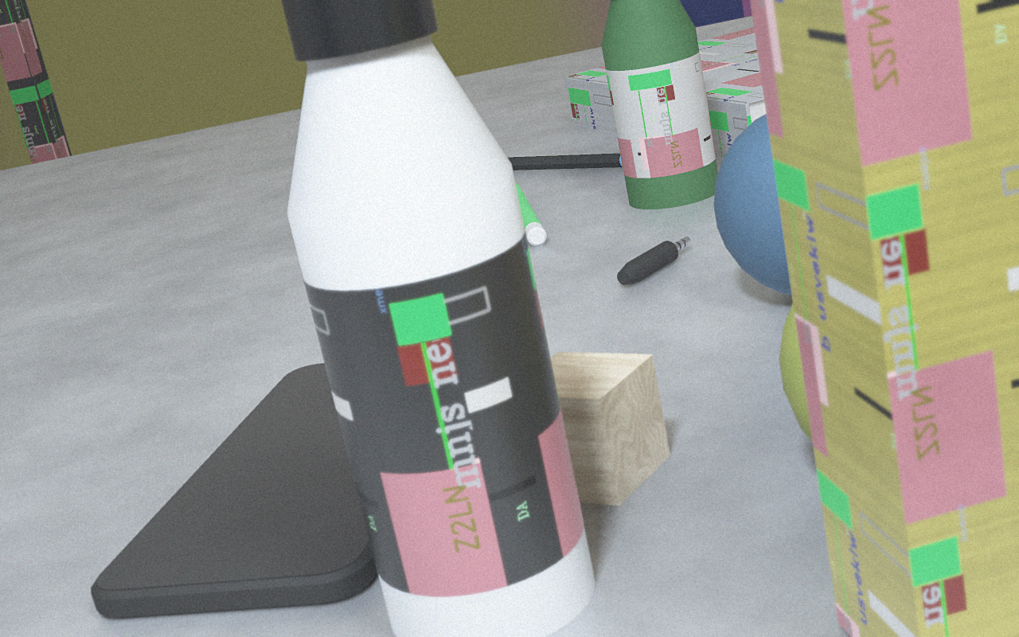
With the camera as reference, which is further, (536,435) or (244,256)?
(244,256)

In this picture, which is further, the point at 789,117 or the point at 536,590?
the point at 536,590

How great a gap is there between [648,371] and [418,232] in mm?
115

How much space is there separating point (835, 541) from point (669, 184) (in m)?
0.37

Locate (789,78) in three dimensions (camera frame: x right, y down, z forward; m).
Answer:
(0.048, -0.041, 0.238)

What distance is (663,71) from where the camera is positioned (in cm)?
61.5

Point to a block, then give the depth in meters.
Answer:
[611, 422], 0.354 meters

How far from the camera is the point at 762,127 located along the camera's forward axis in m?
0.46

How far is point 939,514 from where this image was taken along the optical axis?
9.37 inches

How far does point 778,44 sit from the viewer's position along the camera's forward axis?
0.24 meters

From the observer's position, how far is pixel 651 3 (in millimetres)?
613

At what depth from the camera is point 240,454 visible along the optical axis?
1.388 feet

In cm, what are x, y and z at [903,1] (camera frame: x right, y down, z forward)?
(6.0, -4.8, 21.2)

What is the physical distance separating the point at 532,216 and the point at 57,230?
0.39m

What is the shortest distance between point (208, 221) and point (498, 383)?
560 millimetres

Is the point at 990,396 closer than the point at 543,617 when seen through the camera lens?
Yes

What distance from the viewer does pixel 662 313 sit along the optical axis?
0.50m

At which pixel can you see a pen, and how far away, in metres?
(530, 220), 0.627 metres

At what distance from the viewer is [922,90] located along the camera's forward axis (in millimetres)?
217
